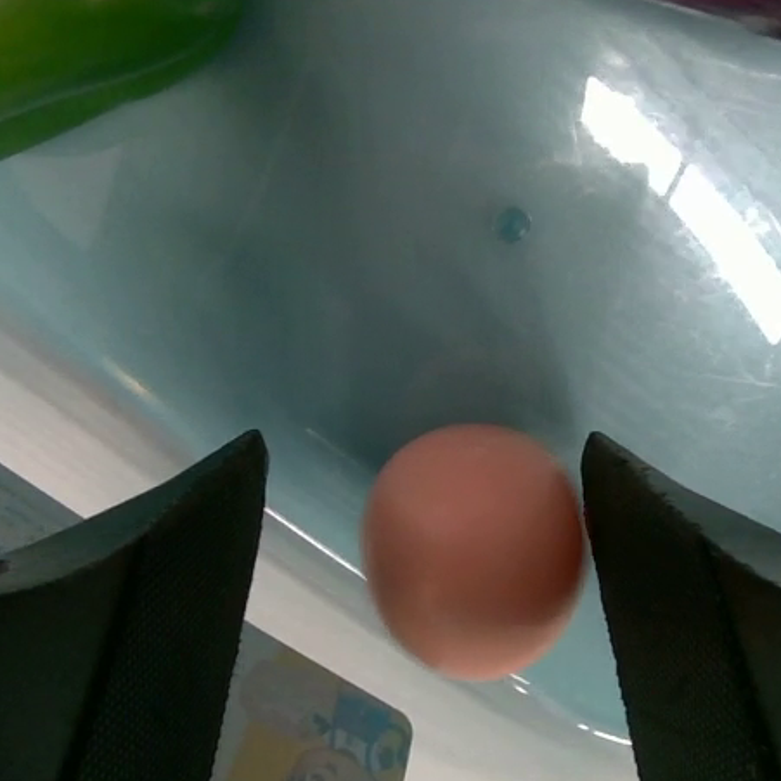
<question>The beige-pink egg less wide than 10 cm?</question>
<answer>Yes.</answer>
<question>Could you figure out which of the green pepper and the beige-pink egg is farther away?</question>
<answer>The beige-pink egg.</answer>
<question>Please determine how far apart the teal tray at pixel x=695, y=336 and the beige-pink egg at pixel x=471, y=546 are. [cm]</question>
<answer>Approximately 6.4 cm.</answer>
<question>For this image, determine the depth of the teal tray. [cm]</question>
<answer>Approximately 13.9 cm.</answer>
